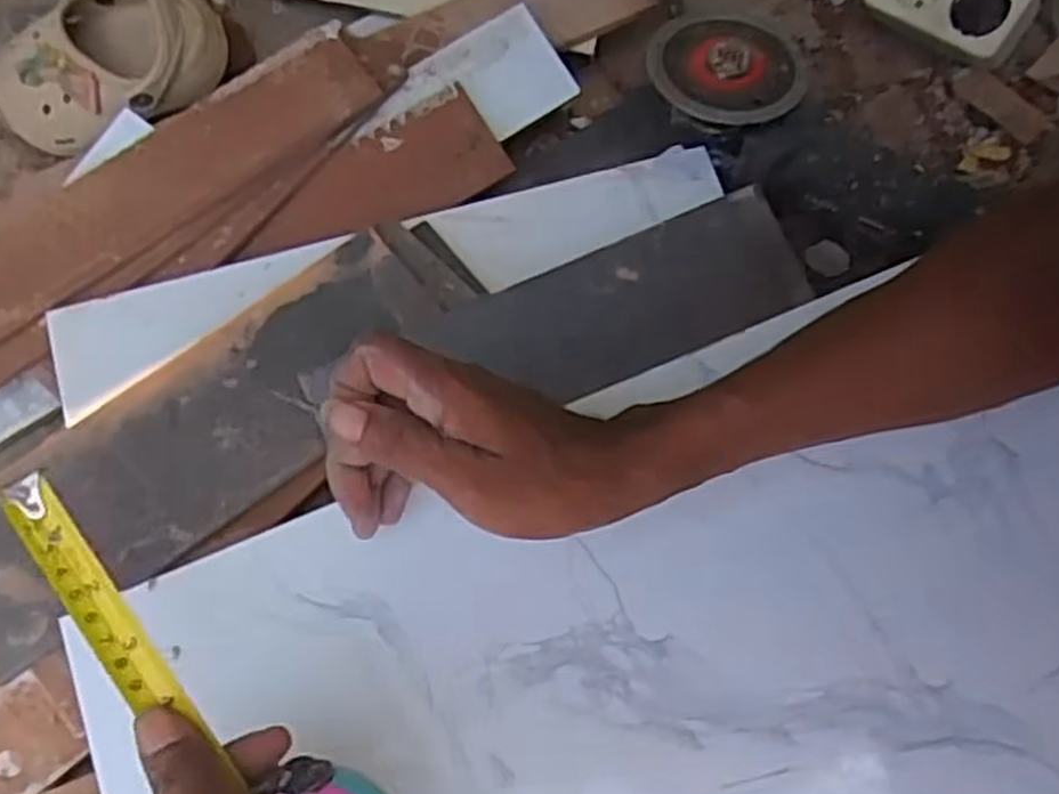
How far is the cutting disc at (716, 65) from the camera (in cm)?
57.5
